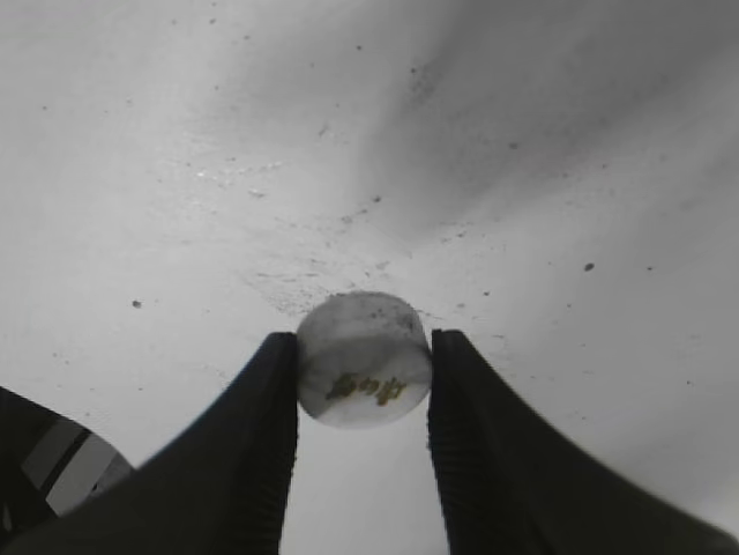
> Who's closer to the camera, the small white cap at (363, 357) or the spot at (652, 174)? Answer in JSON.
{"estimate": "small white cap at (363, 357)"}
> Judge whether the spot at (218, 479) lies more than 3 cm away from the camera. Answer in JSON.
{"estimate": true}
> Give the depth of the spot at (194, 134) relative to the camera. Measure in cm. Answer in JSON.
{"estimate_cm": 15.1}
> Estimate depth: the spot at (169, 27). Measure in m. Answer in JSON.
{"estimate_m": 0.137}
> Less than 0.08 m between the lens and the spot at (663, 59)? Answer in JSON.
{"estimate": false}
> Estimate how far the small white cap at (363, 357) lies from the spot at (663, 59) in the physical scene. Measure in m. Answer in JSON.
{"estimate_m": 0.099}
